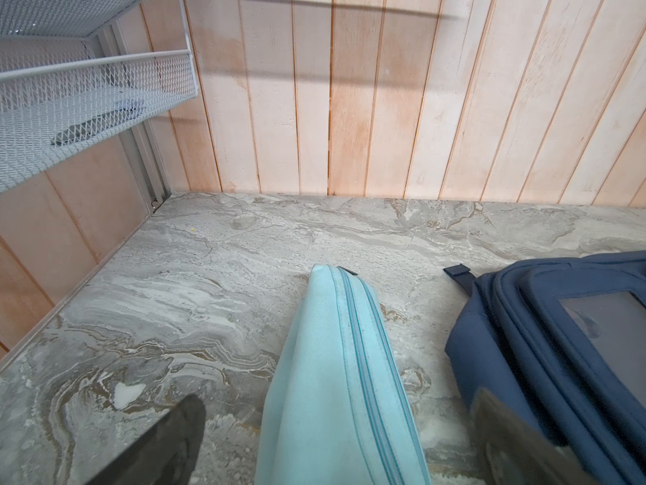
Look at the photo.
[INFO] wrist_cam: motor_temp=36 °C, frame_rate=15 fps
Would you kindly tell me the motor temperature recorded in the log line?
36 °C

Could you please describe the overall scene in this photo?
A light blue zipped pouch and a dark blue fabric bag rest on a grey, marble-patterned surface. Behind them is a wall of pale, pinkish wooden planks, and a white wire mesh basket or shelf is mounted at the upper left. Dark, blurry gripper fingers can be seen at the bottom edge.

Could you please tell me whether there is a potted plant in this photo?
No, there is no potted plant in view.

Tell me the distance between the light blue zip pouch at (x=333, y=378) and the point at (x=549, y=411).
Measured in 3D, the distance from the light blue zip pouch at (x=333, y=378) to the point at (x=549, y=411) is 4.9 inches.

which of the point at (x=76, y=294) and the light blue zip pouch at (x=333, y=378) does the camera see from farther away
Given the point at (x=76, y=294) and the light blue zip pouch at (x=333, y=378), the farther one from the lens is the point at (x=76, y=294).

